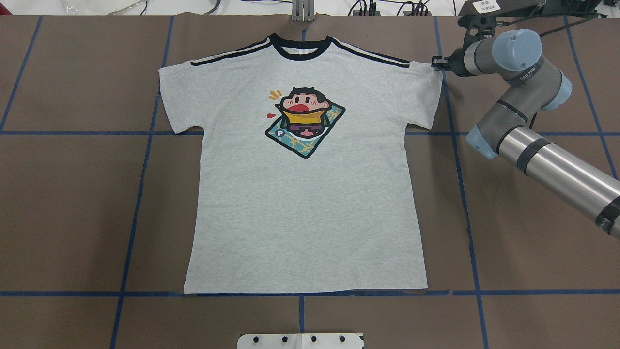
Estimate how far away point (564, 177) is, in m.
0.593
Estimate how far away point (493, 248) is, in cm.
79.4
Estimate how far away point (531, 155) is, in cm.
64.2
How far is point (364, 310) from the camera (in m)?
0.743
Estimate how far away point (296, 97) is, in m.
0.932
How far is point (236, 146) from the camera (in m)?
0.881
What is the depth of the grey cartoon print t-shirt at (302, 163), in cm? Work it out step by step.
Edge pixels: (198, 166), (407, 160)
Real span ≈ 53.0 cm
Span in pixels = √((407 - 198)² + (166 - 160)²) = 209 px
Focal length ≈ 340 px
Distance = focal length × real span / span in pixels = 340 × 53.0 / 209 = 86.2 cm
